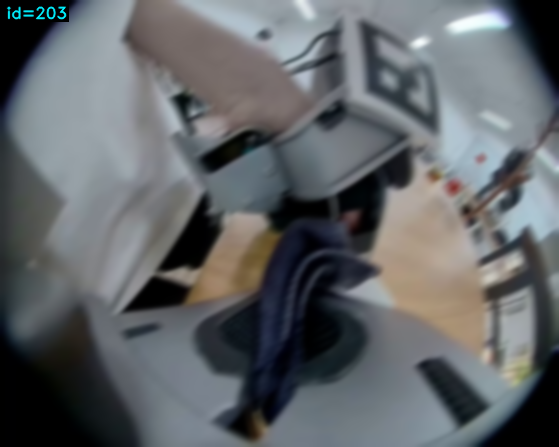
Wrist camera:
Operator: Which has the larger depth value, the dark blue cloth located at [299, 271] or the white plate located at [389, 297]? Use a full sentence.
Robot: Comparing how far the dark blue cloth located at [299, 271] and the white plate located at [389, 297] are from the camera, the farther is the white plate.
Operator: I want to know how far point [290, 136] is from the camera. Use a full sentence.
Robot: Along the camera's viewing axis, point [290, 136] is 5.4 centimeters out.
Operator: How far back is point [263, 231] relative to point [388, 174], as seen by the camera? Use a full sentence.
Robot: With point [388, 174] set to zero depth, point [263, 231] sits at 8.7 centimeters.
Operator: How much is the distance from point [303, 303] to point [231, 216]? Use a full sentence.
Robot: As the crow flies, point [303, 303] to point [231, 216] is 13.7 centimeters.
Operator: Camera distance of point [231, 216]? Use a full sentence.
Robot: Point [231, 216] lies at roughly 16.4 centimeters from the camera.
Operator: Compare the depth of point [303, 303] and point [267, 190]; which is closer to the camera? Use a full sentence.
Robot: Between point [303, 303] and point [267, 190], the lens is nearest to point [303, 303].
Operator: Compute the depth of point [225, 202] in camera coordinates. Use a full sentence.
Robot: From where the picture was taken, point [225, 202] is about 9.2 centimeters away.
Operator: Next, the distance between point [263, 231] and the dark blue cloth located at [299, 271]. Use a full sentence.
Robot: Measured in 3D, the distance from point [263, 231] to the dark blue cloth located at [299, 271] is 10.0 centimeters.
